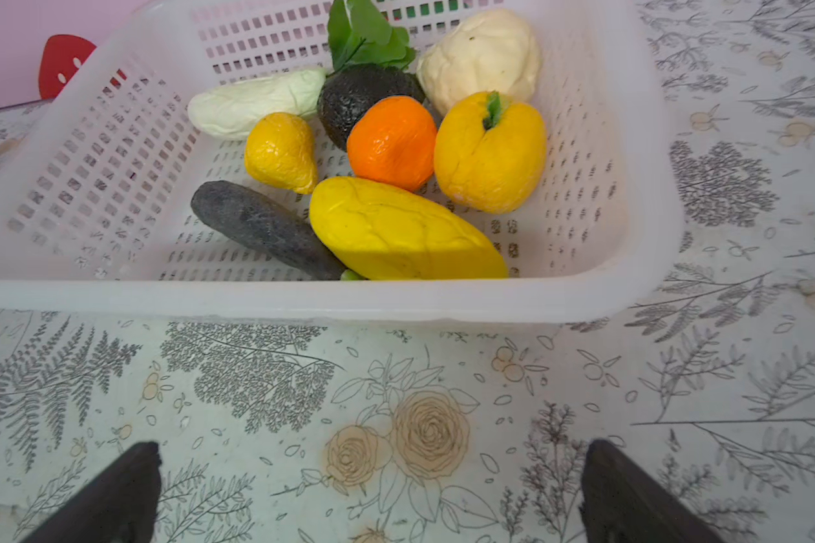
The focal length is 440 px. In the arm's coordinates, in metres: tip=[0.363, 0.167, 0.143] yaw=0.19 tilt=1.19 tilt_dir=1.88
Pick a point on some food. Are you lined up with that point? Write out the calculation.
Food: at (392, 148)
Spot straight below the gripper: (451, 540)
Gap right in the image ≈ -0.004 m
Gap up in the image ≈ 0.176 m
Image right, in the arm's axes = (cos(yaw), sin(yaw)) = (cos(0.19), sin(0.19)) = (0.982, 0.189)
Image up, in the arm's axes = (-sin(yaw), cos(yaw)) = (-0.189, 0.982)
Move = gap right · image right + gap up · image up = -0.004 · (0.982, 0.189) + 0.176 · (-0.189, 0.982) = (-0.037, 0.172) m
New position = tip + move = (0.363, 0.167) + (-0.037, 0.172) = (0.326, 0.339) m
Length of the move = √((-0.037)² + 0.172²) = 0.176 m
Lined up (within 0.02 m)? 0.176 ≥ 0.02, so no
